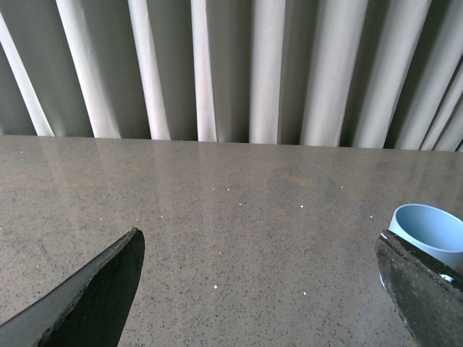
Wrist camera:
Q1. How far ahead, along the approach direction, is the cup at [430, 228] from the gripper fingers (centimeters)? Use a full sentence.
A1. Depth-wise, along the approach, the cup at [430, 228] lies in front of the fingers by 18.8 centimeters.

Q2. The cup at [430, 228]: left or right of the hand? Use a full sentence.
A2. With the gripper as reference, the cup at [430, 228] sits to the right.

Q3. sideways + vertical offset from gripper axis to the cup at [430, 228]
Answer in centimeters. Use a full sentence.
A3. The alignment correction needed for the cup at [430, 228] in the end effector's frame is 22.9 centimeters to the right and 15.4 centimeters down.

